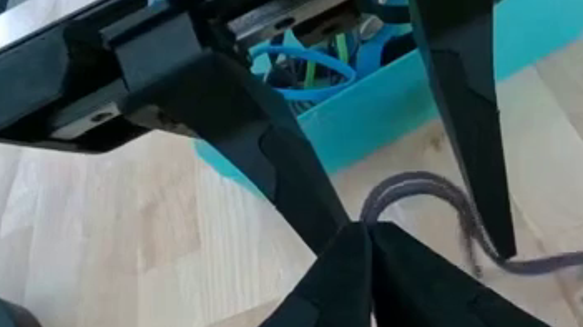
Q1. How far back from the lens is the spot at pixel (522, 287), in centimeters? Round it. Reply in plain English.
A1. 26 centimetres or so.

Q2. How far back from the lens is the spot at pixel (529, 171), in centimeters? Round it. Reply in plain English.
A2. 29 centimetres or so.

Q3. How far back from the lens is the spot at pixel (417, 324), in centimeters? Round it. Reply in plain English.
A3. 7 centimetres or so.

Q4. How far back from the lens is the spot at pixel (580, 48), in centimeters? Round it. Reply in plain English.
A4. 31 centimetres or so.

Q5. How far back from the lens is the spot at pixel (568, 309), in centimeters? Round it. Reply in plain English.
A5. 24 centimetres or so.

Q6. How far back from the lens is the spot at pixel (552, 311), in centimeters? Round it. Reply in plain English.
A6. 25 centimetres or so.

